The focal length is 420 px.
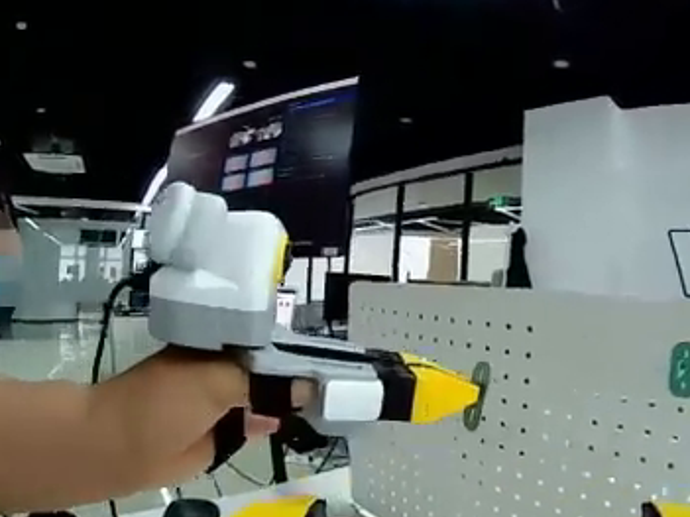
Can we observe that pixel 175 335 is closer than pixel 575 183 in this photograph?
Yes

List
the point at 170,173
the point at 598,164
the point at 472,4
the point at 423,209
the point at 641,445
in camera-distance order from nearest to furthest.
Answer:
the point at 641,445, the point at 170,173, the point at 472,4, the point at 598,164, the point at 423,209

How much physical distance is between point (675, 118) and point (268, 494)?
10.157 feet

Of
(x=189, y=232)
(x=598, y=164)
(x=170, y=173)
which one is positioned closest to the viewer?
(x=189, y=232)

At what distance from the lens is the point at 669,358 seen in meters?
0.242

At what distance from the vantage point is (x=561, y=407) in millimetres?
322

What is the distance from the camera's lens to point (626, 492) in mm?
253

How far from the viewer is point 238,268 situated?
0.189m

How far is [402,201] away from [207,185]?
4254 millimetres

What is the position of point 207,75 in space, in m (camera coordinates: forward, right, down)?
(3.001, -1.195, -1.449)

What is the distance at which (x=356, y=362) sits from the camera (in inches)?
8.30

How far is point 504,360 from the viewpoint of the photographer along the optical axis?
0.383 metres

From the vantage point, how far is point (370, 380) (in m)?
0.195

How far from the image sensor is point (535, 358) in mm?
351

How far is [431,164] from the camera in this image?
4.559 m

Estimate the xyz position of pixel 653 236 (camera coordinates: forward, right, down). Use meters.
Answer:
(2.185, 1.991, -0.201)

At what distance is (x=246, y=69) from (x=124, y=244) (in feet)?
11.364

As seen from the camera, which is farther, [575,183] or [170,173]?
[575,183]

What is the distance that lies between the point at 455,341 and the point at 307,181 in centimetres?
46.9

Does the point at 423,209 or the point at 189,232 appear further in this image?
the point at 423,209

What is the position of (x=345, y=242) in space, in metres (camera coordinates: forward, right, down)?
(0.751, 0.000, -0.028)

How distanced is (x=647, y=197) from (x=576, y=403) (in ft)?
8.822

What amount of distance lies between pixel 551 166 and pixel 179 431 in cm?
308.8
